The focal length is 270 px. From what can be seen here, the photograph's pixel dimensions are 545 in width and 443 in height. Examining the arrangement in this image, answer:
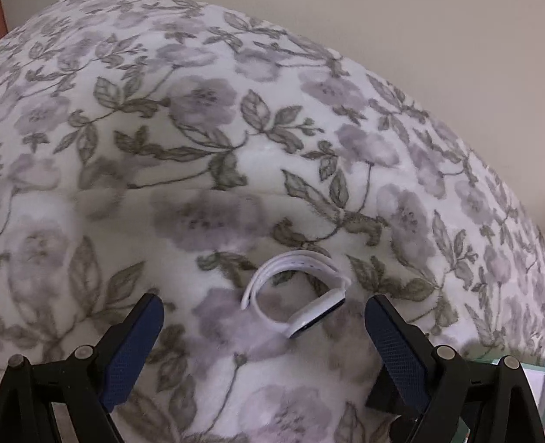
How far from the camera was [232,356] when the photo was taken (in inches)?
5.71

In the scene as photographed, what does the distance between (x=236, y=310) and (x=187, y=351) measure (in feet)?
0.13

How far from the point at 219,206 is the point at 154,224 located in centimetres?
4.5

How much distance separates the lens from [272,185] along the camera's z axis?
19.5 centimetres

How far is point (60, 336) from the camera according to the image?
12.0 cm

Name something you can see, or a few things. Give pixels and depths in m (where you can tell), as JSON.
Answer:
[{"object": "white smartwatch", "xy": [299, 299]}, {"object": "floral blanket", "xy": [177, 134], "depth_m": 0.195}]

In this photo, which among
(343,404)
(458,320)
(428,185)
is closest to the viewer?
(343,404)

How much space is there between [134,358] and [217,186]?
132 mm

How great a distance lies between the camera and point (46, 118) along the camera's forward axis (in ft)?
0.56

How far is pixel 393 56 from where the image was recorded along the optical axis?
27.1 cm

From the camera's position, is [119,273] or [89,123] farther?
[89,123]

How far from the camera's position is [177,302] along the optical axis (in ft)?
0.49

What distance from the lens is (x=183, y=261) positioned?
160mm

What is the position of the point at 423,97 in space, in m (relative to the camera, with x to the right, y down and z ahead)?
(0.204, -0.166, 0.290)

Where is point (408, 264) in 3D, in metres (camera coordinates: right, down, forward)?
(0.111, 0.035, 0.196)

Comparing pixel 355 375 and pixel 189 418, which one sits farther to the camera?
pixel 355 375

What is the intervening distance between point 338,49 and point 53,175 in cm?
35.5

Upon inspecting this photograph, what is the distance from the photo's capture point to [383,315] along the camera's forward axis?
0.10 m
